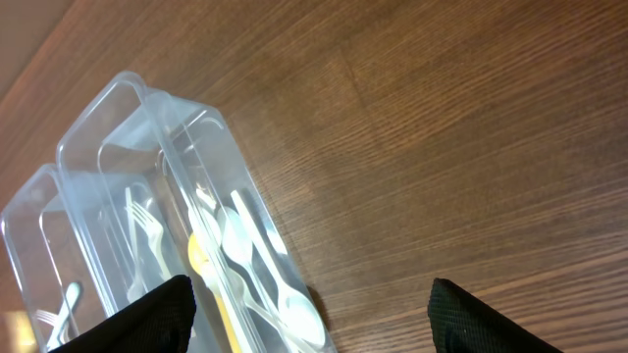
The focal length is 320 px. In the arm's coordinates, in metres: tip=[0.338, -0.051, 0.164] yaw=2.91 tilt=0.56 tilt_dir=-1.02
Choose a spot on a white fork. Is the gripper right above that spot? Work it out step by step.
White fork: pixel (149, 224)
Where the gripper would land: (399, 210)
Gap right in the image ≈ -0.289 m
Gap up in the image ≈ -0.036 m
Image right, in the arm's axes = (cos(yaw), sin(yaw)) = (cos(2.91), sin(2.91)) = (-0.973, 0.230)
Image up, in the arm's axes = (-sin(yaw), cos(yaw)) = (-0.230, -0.973)
Move = gap right × image right + gap up × image up = -0.289 × (-0.973, 0.230) + (-0.036) × (-0.230, -0.973) = (0.289, -0.031) m
Target = tip + move = (0.338, -0.051) + (0.289, -0.031) = (0.627, -0.082) m
Distance to move = √(0.289² + (-0.031)²) = 0.291 m
Lined up (within 0.02 m)? 0.291 ≥ 0.02, so no
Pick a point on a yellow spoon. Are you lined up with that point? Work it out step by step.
Yellow spoon: pixel (199, 261)
Where the gripper would land: (399, 210)
Gap right in the image ≈ -0.207 m
Gap up in the image ≈ -0.068 m
Image right, in the arm's axes = (cos(yaw), sin(yaw)) = (cos(2.91), sin(2.91)) = (-0.973, 0.230)
Image up, in the arm's axes = (-sin(yaw), cos(yaw)) = (-0.230, -0.973)
Move = gap right × image right + gap up × image up = -0.207 × (-0.973, 0.230) + (-0.068) × (-0.230, -0.973) = (0.217, 0.019) m
Target = tip + move = (0.338, -0.051) + (0.217, 0.019) = (0.555, -0.032) m
Distance to move = √(0.217² + 0.019²) = 0.218 m
Lined up (within 0.02 m)? 0.218 ≥ 0.02, so no
